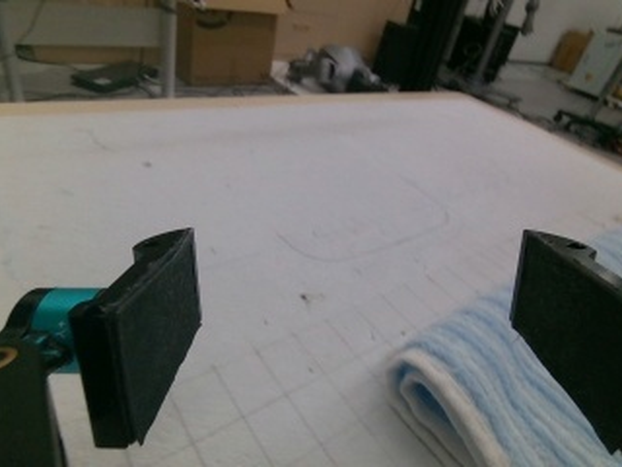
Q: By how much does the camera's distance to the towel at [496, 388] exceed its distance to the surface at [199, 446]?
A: 30 mm
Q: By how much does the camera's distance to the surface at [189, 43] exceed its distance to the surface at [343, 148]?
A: 1816 mm
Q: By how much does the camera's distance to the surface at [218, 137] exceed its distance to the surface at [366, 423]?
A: 186 mm
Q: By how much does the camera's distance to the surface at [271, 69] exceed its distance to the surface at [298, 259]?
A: 2316 mm
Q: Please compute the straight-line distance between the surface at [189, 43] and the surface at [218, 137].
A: 2136 mm
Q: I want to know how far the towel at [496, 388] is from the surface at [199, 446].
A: 121 mm
